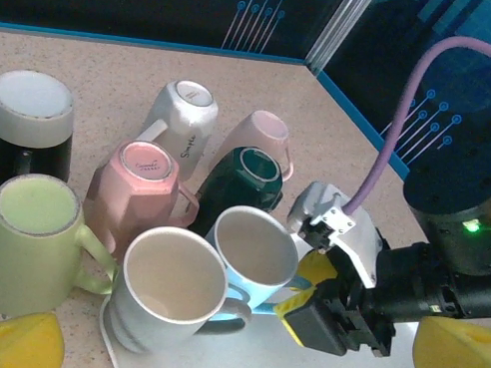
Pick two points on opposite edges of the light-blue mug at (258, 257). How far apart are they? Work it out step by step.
True size ≈ 8.6 cm
Opposite edges: (242, 205), (270, 296)
Size in pixels = √((270 − 242)² + (296 − 205)²) = 95 px
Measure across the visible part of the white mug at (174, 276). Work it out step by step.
True size ≈ 9.6 cm
Opposite edges: (150, 350), (190, 231)
Size in pixels = √((190 − 150)² + (350 − 231)²) = 126 px
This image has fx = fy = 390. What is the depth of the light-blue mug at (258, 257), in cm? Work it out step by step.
Distance = focal length × true size / size in pixels = 390 × 8.6 / 95 = 35.3 cm
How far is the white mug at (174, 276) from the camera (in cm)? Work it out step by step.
Distance = focal length × true size / size in pixels = 390 × 9.6 / 126 = 29.7 cm
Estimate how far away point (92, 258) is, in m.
0.379
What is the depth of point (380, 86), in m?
0.860
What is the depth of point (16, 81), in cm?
34.2
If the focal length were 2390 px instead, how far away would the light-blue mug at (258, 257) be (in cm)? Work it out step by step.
Distance = focal length × true size / size in pixels = 2390 × 8.6 / 95 = 216.4 cm
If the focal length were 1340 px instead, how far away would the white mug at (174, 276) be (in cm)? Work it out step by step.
Distance = focal length × true size / size in pixels = 1340 × 9.6 / 126 = 102.1 cm
